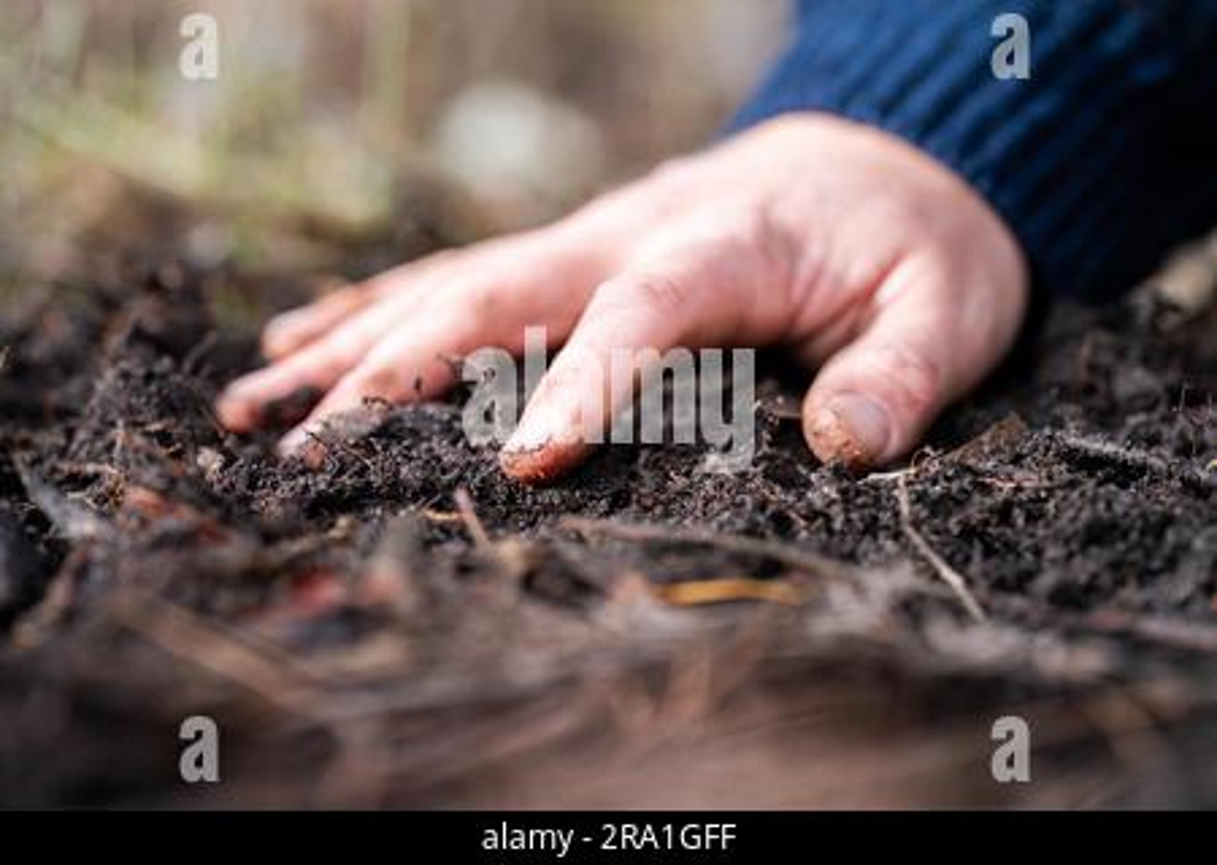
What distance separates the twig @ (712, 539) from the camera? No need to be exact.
326 mm
